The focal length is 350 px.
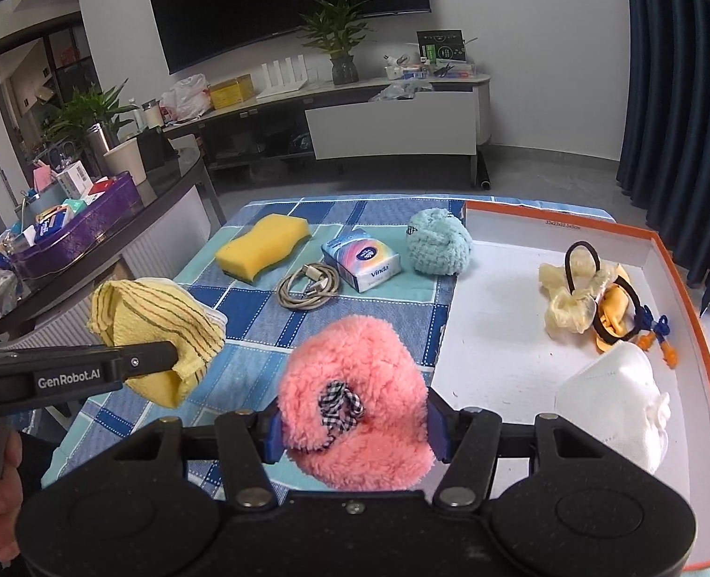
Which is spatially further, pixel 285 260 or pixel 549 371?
pixel 285 260

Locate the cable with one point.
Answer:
(309, 286)

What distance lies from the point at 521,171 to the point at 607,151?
1.744ft

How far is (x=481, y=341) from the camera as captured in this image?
10.43 inches

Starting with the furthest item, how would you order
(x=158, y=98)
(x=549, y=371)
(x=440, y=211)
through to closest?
(x=158, y=98) > (x=440, y=211) > (x=549, y=371)

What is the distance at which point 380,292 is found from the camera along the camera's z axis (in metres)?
0.333

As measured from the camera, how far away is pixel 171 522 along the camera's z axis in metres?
0.043

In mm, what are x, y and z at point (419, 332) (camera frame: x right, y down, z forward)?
(54, 36, 286)

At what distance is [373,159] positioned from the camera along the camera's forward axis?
155.9 centimetres

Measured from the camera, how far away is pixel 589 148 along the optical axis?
1.314m

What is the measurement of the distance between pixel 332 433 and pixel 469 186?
1.358 m

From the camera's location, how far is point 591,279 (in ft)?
0.787

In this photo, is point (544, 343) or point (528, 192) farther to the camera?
point (528, 192)

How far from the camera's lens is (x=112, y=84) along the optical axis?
5.216 ft

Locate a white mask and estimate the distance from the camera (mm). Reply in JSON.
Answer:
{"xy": [620, 401], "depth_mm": 150}

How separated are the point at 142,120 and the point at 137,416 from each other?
74.14 inches

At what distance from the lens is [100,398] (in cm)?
27.6

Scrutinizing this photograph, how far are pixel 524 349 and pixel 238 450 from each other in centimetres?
24.2

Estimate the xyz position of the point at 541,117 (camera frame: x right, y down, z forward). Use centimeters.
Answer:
(86.1, -81.0, 130.9)
